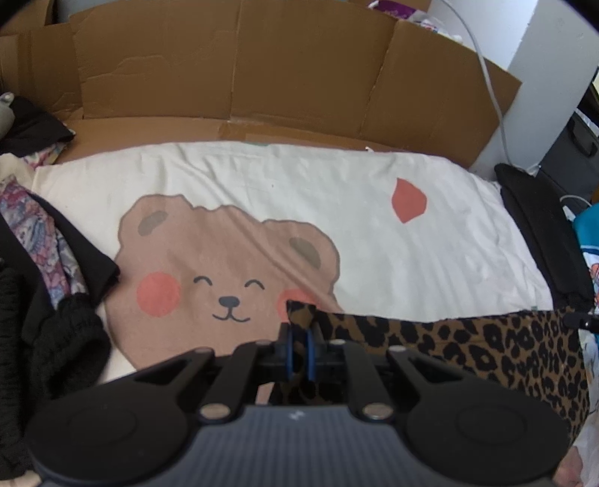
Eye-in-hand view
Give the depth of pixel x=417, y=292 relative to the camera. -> 9.4 in
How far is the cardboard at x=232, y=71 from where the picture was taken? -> 12.2 in
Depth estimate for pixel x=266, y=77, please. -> 12.5 in
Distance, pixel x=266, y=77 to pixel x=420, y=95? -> 8.8 in
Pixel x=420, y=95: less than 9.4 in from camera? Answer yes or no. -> no
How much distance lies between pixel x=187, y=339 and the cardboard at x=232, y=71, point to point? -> 13.8 in
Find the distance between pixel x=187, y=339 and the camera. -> 7.0 in
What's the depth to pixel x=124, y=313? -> 6.9 in
